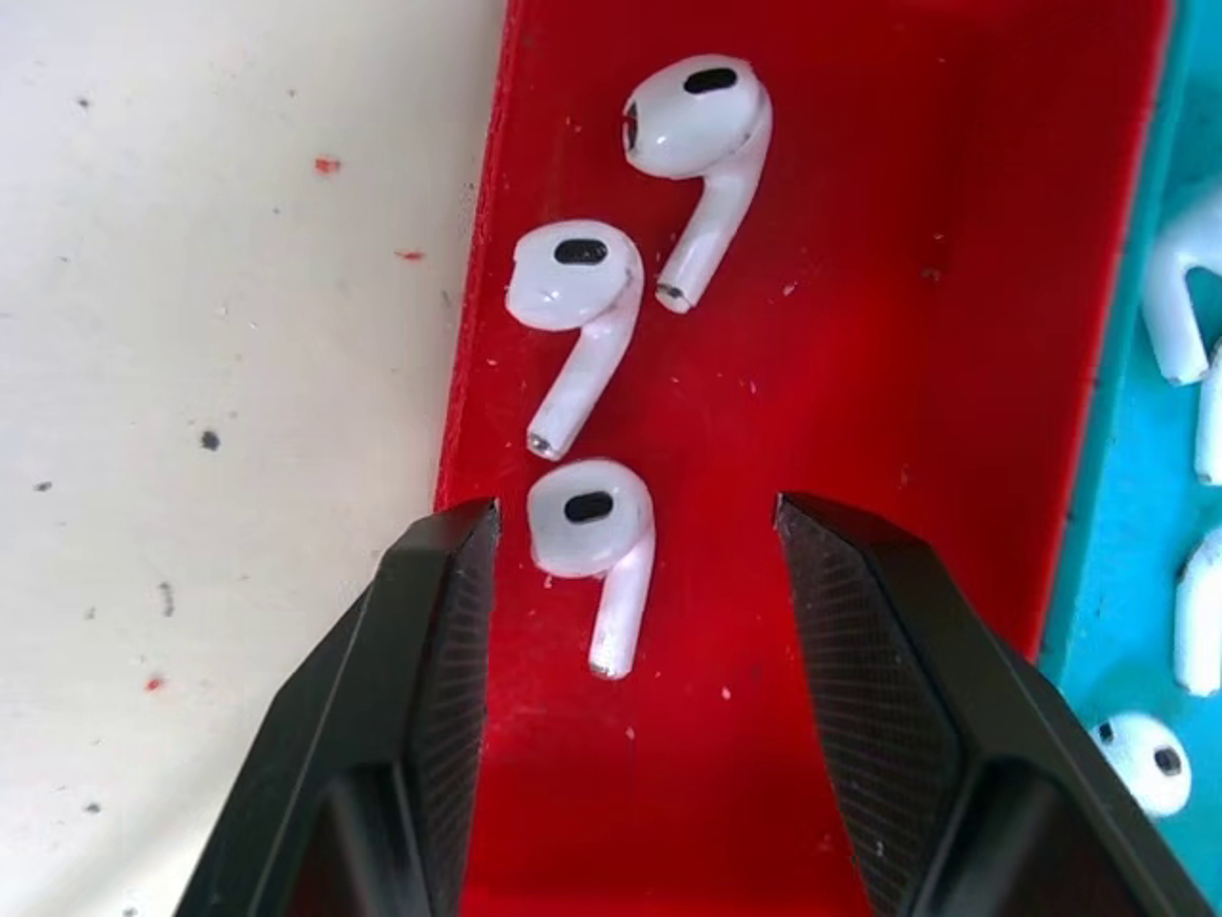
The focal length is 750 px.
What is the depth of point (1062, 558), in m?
0.081
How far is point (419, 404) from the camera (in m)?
0.114
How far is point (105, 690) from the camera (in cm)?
11.3
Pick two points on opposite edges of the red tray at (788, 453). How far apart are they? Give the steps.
Actual size ≈ 8.1 cm
Edge pixels: (451, 405), (1068, 493)
Size in pixels = √((1068 - 451)² + (493 - 405)²) = 623 px
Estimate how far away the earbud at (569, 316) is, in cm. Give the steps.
Actual size ≈ 3.4 cm
Edge pixels: (544, 458), (587, 221)
Size in pixels = √((587 - 544)² + (458 - 221)²) = 241 px
Depth = focal length × actual size / size in pixels = 750 × 3.4 / 241 = 10.6 cm
